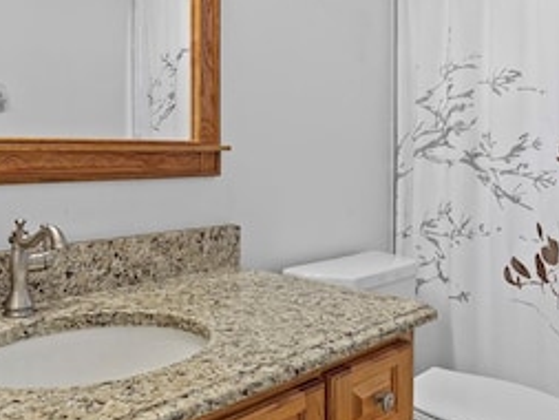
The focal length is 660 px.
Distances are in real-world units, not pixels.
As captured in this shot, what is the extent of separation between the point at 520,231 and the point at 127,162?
4.07 ft

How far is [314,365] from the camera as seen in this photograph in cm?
99

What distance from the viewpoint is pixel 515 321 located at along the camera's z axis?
208 cm

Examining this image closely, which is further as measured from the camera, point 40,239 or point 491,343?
point 491,343

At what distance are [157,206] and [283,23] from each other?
0.66 meters

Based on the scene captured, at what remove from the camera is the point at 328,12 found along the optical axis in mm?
1978

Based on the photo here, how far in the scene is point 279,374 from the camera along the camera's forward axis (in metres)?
0.93

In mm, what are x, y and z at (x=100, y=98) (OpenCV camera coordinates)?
(-385, -241, 1387)

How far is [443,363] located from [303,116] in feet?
3.12

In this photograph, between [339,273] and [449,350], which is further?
[449,350]

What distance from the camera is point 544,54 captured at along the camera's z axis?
6.50ft

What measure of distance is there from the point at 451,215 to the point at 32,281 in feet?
4.59

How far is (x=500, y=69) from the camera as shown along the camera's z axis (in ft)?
6.78

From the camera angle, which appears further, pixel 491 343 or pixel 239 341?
pixel 491 343

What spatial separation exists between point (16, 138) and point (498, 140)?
1447 millimetres

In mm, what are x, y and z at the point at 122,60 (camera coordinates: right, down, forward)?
(-349, -332, 1430)

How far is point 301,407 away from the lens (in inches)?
40.0

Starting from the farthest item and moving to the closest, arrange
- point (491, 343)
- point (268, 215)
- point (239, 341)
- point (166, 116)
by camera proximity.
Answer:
1. point (491, 343)
2. point (268, 215)
3. point (166, 116)
4. point (239, 341)

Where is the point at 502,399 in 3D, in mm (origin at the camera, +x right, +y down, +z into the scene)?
(577, 487, 1820)

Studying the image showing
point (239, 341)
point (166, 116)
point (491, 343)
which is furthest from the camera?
point (491, 343)

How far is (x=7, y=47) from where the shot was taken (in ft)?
4.02

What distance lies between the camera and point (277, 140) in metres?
1.83

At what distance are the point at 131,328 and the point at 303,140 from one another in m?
0.88
